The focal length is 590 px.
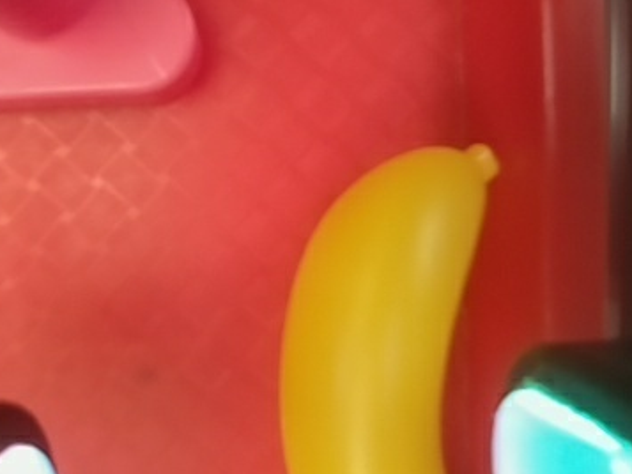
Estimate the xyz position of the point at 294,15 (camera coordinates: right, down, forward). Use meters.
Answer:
(-0.004, -0.038, 0.100)

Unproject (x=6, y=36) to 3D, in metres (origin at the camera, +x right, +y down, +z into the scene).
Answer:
(-0.048, -0.031, 0.086)

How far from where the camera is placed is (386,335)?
0.283ft

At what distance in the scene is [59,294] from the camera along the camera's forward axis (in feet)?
0.34

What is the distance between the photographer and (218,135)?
0.332ft

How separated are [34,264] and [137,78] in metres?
0.04

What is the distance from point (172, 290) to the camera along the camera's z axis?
103mm

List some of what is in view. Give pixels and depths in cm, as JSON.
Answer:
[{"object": "banana", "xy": [377, 382], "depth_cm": 8.6}]

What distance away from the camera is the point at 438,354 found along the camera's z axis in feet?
0.29

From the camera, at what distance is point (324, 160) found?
0.337ft

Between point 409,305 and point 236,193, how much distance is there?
0.120 ft

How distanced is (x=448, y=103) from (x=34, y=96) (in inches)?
2.72

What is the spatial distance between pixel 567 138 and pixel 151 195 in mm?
69

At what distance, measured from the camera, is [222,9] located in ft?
0.33

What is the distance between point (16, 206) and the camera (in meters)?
0.10
